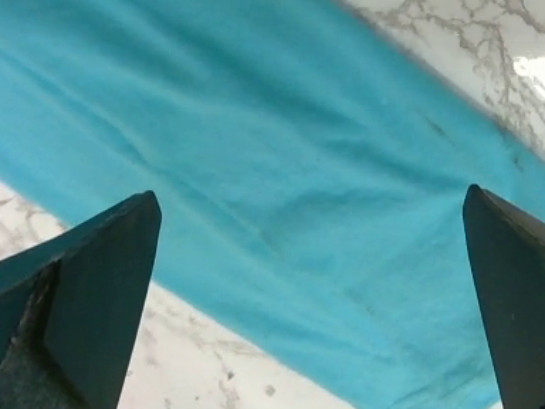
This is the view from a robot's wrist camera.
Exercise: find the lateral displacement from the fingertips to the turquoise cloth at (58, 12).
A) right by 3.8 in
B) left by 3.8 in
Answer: B
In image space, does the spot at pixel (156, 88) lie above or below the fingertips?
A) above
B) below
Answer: A
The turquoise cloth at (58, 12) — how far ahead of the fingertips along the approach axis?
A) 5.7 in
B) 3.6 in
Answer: B
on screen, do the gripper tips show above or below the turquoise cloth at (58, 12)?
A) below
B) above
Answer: A
